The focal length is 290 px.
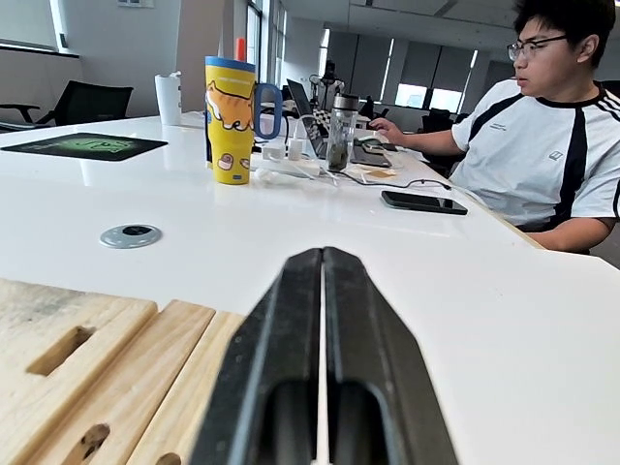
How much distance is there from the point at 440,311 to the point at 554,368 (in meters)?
0.091

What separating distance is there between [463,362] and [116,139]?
0.944 meters

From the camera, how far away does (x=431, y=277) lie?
336mm

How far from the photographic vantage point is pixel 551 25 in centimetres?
73.7

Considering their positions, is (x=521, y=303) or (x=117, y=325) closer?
(x=117, y=325)

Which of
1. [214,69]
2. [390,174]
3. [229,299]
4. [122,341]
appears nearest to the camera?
[122,341]

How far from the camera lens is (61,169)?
20.52 inches

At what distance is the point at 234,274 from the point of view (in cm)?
29.1

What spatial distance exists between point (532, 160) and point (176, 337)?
1004 mm

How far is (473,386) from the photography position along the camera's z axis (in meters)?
0.205

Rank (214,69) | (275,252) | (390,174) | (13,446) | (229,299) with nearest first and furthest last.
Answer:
1. (13,446)
2. (229,299)
3. (275,252)
4. (214,69)
5. (390,174)

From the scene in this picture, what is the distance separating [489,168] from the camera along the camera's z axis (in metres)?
0.913

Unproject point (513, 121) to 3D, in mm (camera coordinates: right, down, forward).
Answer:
(591, -372, 878)

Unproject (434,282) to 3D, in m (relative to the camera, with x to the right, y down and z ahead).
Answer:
(0.132, 0.040, 0.326)

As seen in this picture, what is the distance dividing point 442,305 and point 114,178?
1.800 feet

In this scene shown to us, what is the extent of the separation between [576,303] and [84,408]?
433 millimetres

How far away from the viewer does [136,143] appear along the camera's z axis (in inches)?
30.76

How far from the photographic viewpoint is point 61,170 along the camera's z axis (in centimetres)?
51.6

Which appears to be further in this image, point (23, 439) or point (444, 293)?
point (444, 293)

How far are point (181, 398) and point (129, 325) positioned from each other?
0.211 ft

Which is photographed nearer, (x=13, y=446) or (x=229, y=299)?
(x=13, y=446)

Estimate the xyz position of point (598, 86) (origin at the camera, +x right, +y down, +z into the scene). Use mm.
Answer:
(776, -439, 790)

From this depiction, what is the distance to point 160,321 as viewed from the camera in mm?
189
